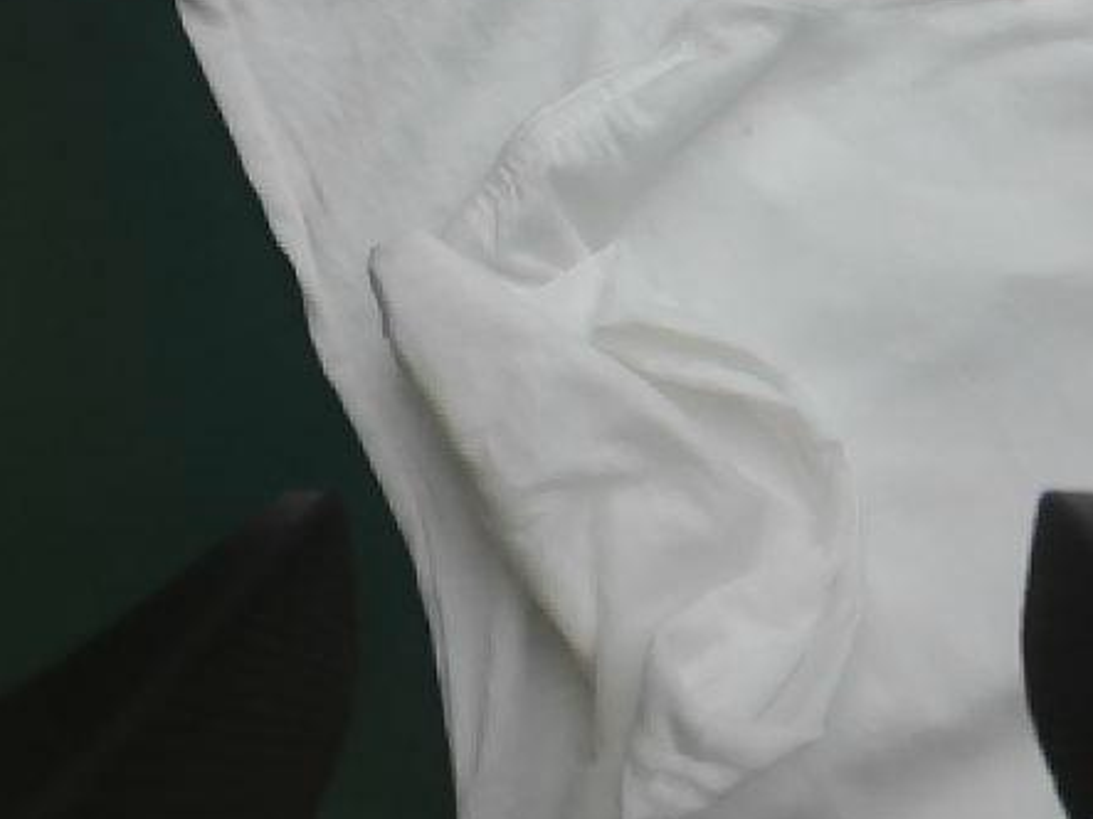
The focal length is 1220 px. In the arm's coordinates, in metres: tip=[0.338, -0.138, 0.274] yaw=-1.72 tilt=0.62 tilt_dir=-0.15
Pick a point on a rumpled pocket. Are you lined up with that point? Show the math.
Rumpled pocket: at (652, 543)
Spot straight below the gripper: (700, 579)
Error right in the image ≈ -0.010 m
Error up in the image ≈ 0.008 m
Image right, in the arm's axes = (cos(yaw), sin(yaw)) = (cos(-1.72), sin(-1.72)) = (-0.149, -0.989)
Image up, in the arm's axes = (-sin(yaw), cos(yaw)) = (0.989, -0.149)
Move = error right × image right + error up × image up = -0.010 × (-0.149, -0.989) + 0.008 × (0.989, -0.149) = (0.009, 0.009) m
New position = tip + move = (0.338, -0.138) + (0.009, 0.009) = (0.347, -0.129) m
Distance to move = √(0.009² + 0.009²) = 0.013 m
Lined up (within 0.02 m)? 0.013 < 0.02, so yes
